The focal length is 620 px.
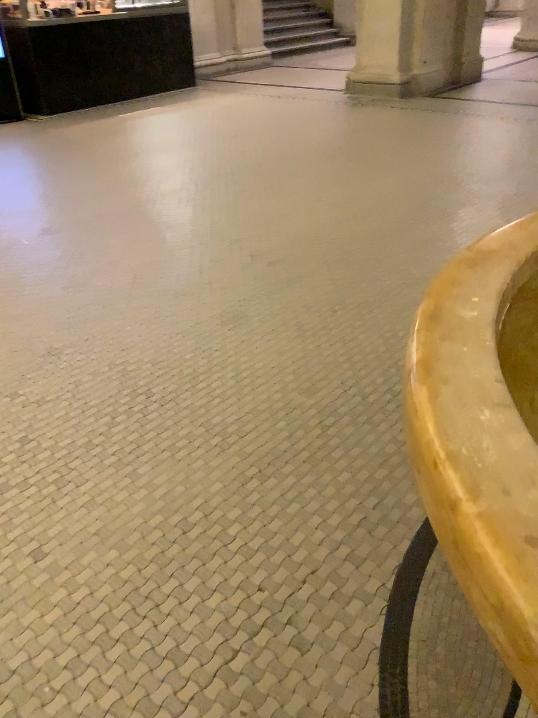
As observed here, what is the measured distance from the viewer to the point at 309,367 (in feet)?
7.87

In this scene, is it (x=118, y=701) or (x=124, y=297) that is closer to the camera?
(x=118, y=701)

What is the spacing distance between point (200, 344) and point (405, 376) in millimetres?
1744

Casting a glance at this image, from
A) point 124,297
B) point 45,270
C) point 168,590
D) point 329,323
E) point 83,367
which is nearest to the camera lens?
point 168,590

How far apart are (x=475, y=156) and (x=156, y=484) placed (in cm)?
416

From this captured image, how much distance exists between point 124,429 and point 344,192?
2790 millimetres

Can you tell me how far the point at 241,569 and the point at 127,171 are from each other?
4.09m

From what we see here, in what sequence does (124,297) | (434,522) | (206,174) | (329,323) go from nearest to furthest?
(434,522), (329,323), (124,297), (206,174)

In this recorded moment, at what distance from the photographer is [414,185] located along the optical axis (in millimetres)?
4365

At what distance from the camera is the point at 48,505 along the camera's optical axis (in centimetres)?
183

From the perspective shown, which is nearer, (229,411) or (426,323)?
(426,323)

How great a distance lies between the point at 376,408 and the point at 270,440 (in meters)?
0.40

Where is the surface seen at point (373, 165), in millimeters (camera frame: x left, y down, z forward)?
(-817, -1516, 4852)

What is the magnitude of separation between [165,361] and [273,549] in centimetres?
106

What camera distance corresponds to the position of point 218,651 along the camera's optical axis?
1399 mm

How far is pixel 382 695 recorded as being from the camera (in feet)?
4.28

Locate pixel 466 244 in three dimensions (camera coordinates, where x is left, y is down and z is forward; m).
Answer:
(-1.10, -0.64, 3.45)

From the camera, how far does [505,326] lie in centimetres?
120

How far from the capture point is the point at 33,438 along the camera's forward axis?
2.11m

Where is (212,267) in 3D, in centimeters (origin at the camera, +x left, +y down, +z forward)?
(30, -48, 327)

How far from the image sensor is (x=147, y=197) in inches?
172

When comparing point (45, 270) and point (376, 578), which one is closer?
point (376, 578)

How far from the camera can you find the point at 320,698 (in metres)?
1.30
